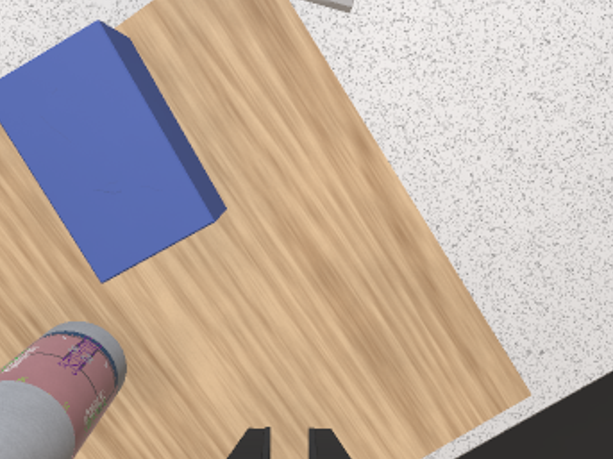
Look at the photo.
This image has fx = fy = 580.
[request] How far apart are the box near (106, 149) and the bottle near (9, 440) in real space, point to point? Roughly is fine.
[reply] Just about 0.11 metres.
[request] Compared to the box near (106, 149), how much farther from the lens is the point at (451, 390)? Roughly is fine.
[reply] The point at (451, 390) sits 0.07 metres further back.
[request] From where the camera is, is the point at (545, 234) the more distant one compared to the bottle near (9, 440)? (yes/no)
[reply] Yes.
